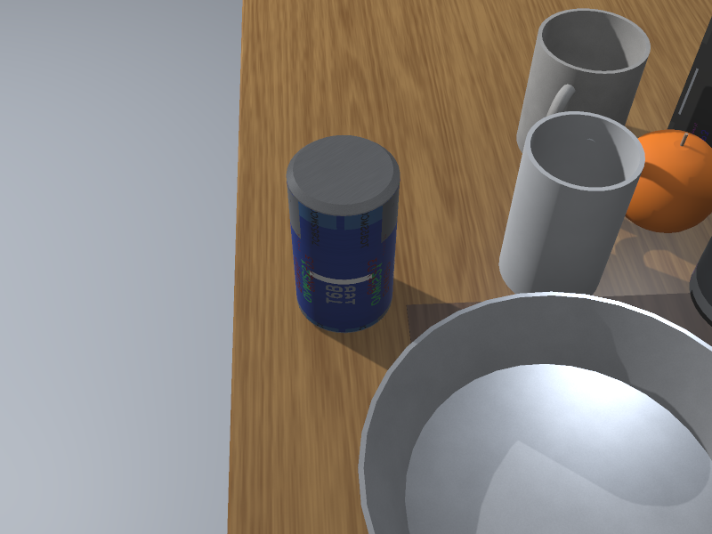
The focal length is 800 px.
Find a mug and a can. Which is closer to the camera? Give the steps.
Mug: pixel (586, 50), depth ≈ 63.1 cm
Can: pixel (343, 230), depth ≈ 45.1 cm
Depths: 45.1 < 63.1
Answer: can
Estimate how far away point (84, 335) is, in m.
1.623
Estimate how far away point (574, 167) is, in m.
0.537
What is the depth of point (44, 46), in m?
2.251
